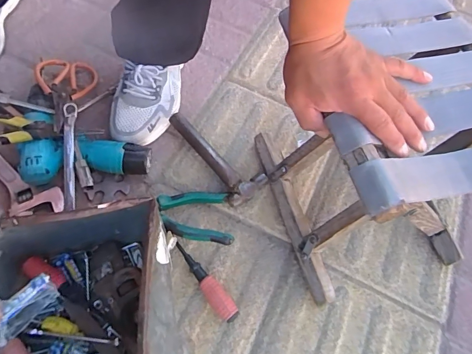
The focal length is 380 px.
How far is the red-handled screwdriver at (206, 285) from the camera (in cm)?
53.8
